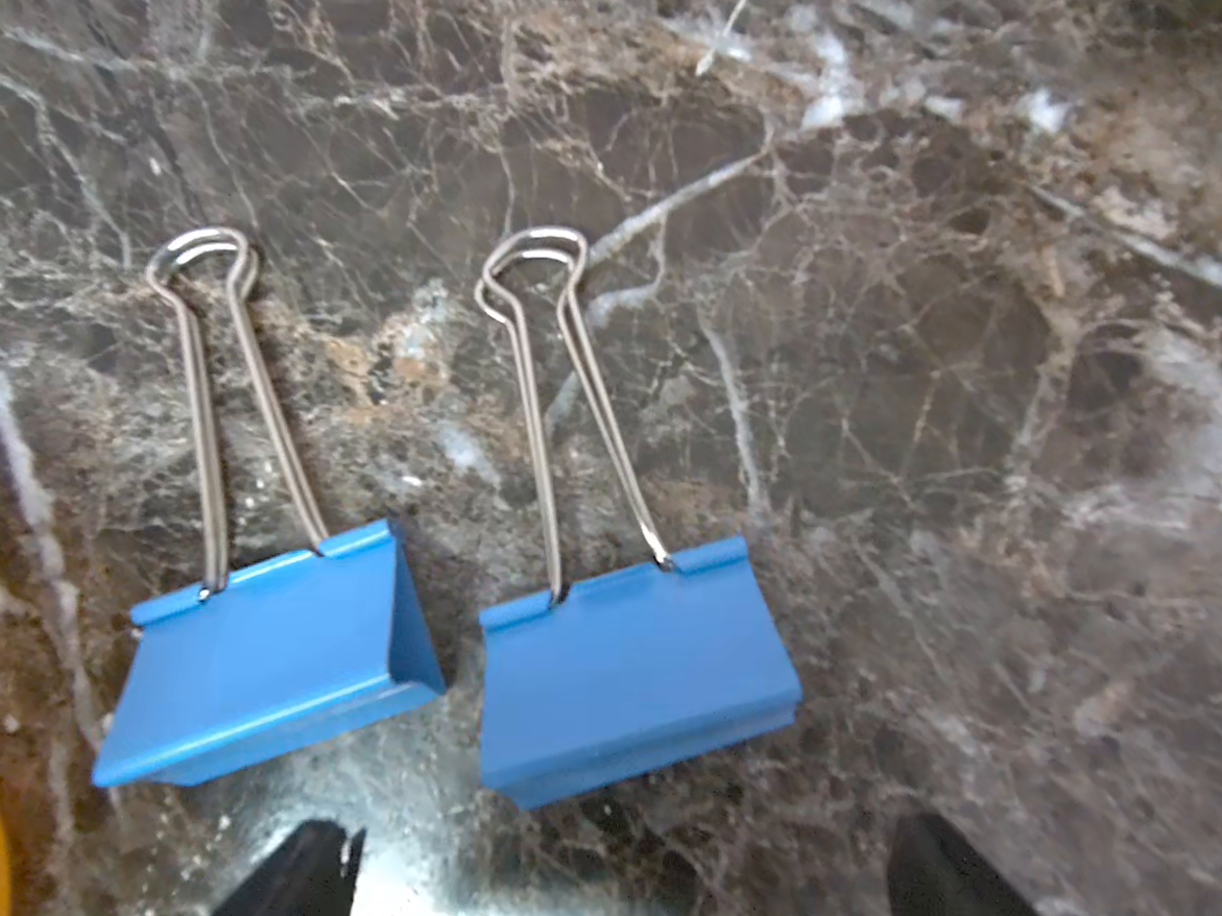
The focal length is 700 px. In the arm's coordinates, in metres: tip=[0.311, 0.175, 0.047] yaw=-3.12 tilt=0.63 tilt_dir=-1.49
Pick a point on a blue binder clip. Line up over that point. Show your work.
Blue binder clip: pixel (282, 653)
Going straight down, the gripper lands at: (622, 787)
Error right in the picture ≈ -0.060 m
Error up in the picture ≈ 0.023 m
Picture right, in the arm's axes = (cos(yaw), sin(yaw)) = (cos(-3.12), sin(-3.12)) = (-1.000, -0.022)
Picture up, in the arm's axes = (-sin(yaw), cos(yaw)) = (0.022, -1.000)
Move = error right × picture right + error up × picture up = -0.060 × (-1.000, -0.022) + 0.023 × (0.022, -1.000) = (0.061, -0.022) m
Target = tip + move = (0.311, 0.175) + (0.061, -0.022) = (0.372, 0.153) m
Length of the move = √(0.061² + (-0.022)²) = 0.065 m
Lined up to begin with (within 0.02 m)? 0.065 ≥ 0.02, so no
